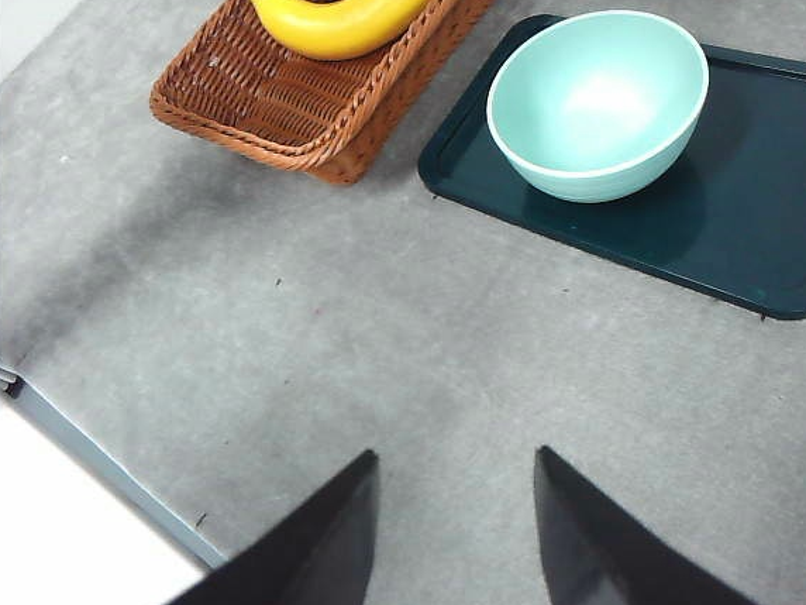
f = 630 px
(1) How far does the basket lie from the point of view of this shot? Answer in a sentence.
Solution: The basket appears at a camera distance of 0.50 m.
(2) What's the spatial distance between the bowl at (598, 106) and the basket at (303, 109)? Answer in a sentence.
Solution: From the bowl to the basket it is 0.23 m.
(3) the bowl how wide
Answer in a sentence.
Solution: Width-wise, the bowl comes in at 0.12 m.
